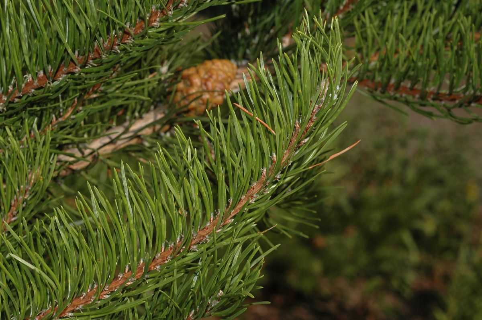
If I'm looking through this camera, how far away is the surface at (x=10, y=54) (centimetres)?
around 33.1 cm

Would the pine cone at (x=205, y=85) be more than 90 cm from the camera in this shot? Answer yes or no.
no

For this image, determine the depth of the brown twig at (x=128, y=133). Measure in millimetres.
around 422 mm

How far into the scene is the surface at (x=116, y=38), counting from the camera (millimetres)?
around 334 mm

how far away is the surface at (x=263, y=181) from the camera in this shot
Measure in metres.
around 0.309 m

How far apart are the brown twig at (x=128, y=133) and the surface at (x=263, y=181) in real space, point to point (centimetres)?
around 13.8 cm

